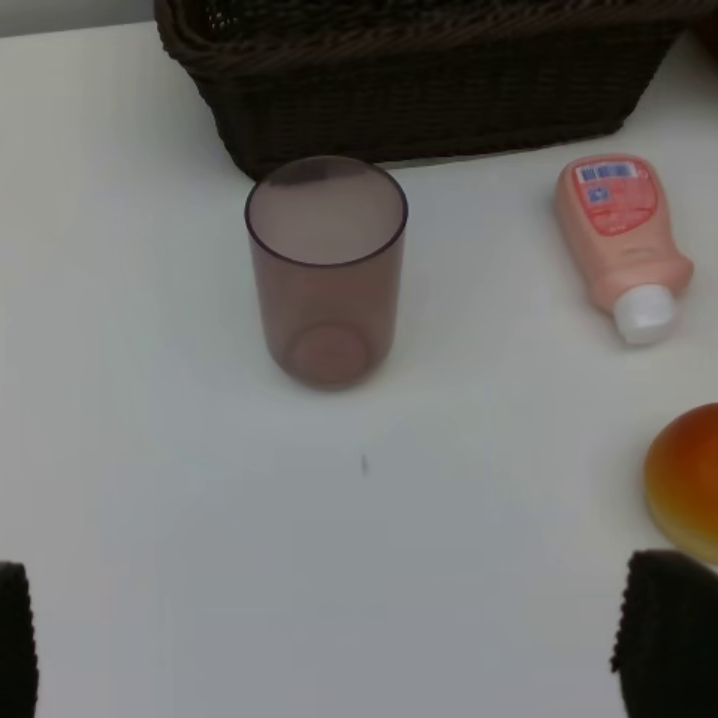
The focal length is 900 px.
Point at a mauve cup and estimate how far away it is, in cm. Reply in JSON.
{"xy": [326, 271], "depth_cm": 35.8}
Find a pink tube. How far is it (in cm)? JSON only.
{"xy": [621, 240], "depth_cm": 44.4}
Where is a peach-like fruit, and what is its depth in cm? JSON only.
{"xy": [712, 480], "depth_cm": 35.0}
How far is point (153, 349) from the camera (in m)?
0.45
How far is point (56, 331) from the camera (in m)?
0.46
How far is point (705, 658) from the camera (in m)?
0.10
